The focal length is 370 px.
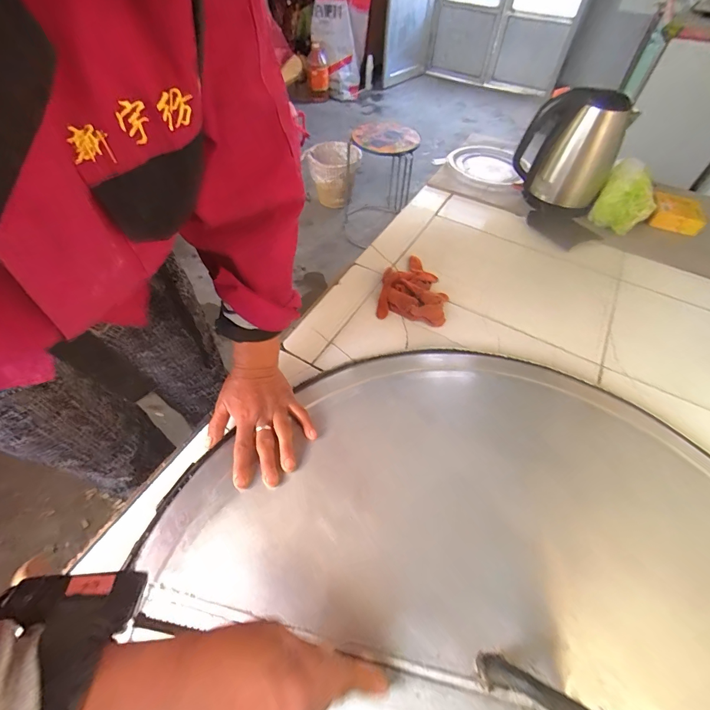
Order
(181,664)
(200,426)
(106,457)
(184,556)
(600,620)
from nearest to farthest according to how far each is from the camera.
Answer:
(181,664) < (600,620) < (184,556) < (200,426) < (106,457)

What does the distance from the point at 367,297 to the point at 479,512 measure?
0.400 meters

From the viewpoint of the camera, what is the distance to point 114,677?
19.8 cm

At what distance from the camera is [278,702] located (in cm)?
21.9

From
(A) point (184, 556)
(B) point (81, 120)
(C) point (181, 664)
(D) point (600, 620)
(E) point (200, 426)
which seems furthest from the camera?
(E) point (200, 426)

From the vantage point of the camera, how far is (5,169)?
14.2 centimetres

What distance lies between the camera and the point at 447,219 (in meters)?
0.814

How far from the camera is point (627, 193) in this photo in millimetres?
747

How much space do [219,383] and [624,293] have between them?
0.812 m

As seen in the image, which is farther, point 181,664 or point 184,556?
point 184,556

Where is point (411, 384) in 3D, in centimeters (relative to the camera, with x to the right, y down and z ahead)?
(8.0, 4.2, 51.2)

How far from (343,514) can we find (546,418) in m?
0.295

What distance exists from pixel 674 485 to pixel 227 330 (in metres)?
0.577

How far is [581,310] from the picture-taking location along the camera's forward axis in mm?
689

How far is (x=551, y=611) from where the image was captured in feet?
1.015

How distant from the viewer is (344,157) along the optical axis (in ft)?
5.278

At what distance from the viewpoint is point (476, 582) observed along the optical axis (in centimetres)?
33.0

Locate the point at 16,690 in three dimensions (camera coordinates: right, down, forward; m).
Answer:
(-0.160, 0.159, 0.173)

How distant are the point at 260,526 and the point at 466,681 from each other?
8.93 inches

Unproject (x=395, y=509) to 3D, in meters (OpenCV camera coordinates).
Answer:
(0.043, 0.163, 0.386)

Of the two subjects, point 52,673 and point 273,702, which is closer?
point 52,673

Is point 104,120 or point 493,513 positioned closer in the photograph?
point 104,120

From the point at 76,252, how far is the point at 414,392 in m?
0.395
